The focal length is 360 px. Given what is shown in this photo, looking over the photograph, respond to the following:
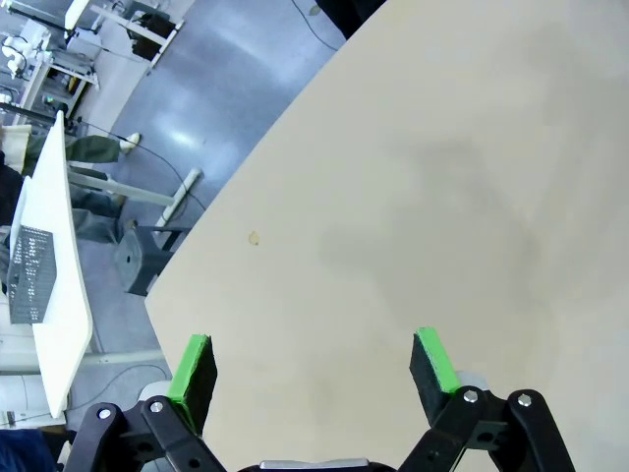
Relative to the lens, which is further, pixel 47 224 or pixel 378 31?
pixel 47 224

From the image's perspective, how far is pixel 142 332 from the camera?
2047 mm

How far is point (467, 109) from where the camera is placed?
316 mm

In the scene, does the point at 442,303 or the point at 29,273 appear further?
the point at 29,273

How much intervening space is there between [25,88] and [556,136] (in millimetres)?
5095

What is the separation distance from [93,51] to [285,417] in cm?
527.9

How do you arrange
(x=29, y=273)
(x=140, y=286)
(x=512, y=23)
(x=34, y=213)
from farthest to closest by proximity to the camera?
(x=140, y=286) > (x=34, y=213) > (x=29, y=273) > (x=512, y=23)

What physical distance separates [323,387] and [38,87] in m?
4.726

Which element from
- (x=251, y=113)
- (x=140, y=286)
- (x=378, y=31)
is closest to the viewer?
(x=378, y=31)

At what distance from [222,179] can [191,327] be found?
1.471 meters

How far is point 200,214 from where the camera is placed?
1.916 meters

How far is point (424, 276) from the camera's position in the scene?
32.1 cm

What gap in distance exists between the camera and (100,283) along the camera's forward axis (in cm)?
246.1

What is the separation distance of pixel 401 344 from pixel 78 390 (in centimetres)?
347.0

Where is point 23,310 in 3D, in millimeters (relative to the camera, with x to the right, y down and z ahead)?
(-972, 228, 893)

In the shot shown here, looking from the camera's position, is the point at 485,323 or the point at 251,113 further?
the point at 251,113

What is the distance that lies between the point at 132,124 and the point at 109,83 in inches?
49.01

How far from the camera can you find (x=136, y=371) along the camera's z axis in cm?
202.8

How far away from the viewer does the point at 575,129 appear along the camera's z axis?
0.254 m

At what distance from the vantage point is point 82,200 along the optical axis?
200.1cm

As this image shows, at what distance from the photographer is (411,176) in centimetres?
34.2

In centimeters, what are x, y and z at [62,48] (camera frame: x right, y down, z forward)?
(-331.1, -254.8, 334.7)

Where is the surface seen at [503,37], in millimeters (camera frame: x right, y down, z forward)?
(203, -218, 298)
